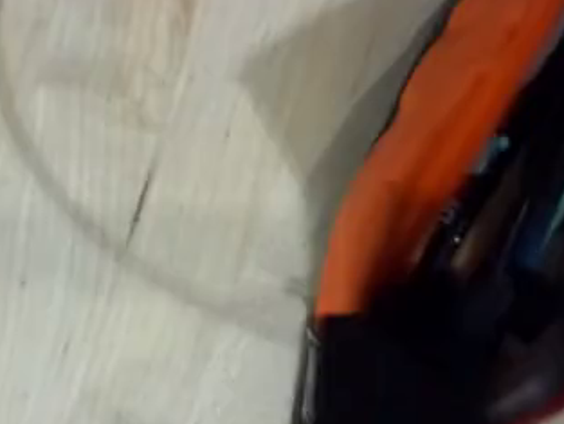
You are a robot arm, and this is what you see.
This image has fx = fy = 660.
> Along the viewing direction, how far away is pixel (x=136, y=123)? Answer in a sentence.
From the viewpoint of this photo, pixel (x=136, y=123) is 0.251 meters away.
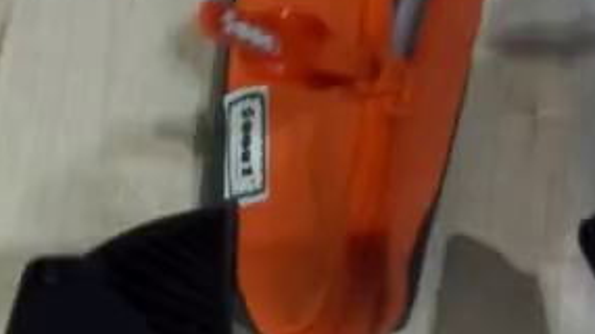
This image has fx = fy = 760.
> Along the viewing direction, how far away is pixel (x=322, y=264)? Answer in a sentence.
From the viewpoint of this photo, pixel (x=322, y=264) is 0.211 meters away.
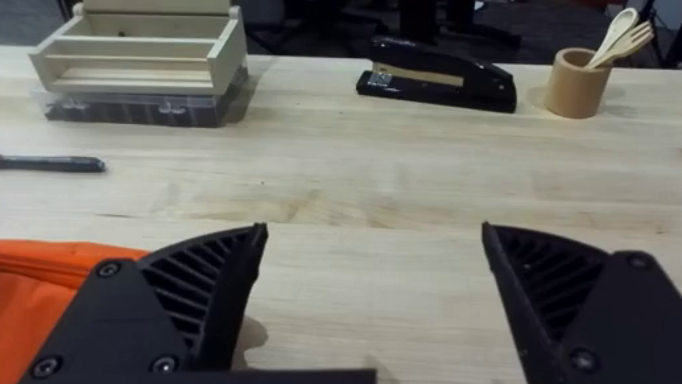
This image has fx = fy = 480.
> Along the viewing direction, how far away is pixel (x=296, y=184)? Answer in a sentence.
From the viewpoint of this photo, pixel (x=296, y=184) is 0.445 meters away.
